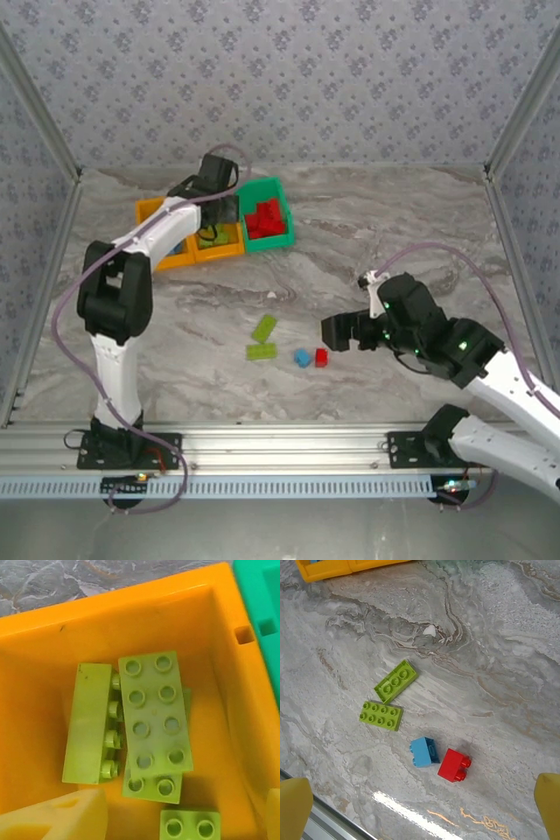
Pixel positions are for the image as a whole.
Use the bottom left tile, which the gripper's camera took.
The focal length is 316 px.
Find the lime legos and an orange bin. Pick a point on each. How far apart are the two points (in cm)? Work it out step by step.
Lime legos: at (154, 712), depth ≈ 16.4 cm
Orange bin: at (25, 688), depth ≈ 15.4 cm
Difference in the image plane ≈ 6.4 cm
Depth difference = 16.4 - 15.4 = 1.0 cm
Total distance = √(difference in the image plane² + depth difference²) = √(6.4² + 1.0²) = 6.5 cm
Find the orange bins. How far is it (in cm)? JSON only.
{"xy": [25, 656], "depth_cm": 14.6}
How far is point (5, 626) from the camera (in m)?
0.130
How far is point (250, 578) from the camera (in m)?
0.130
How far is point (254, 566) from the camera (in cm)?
13.1
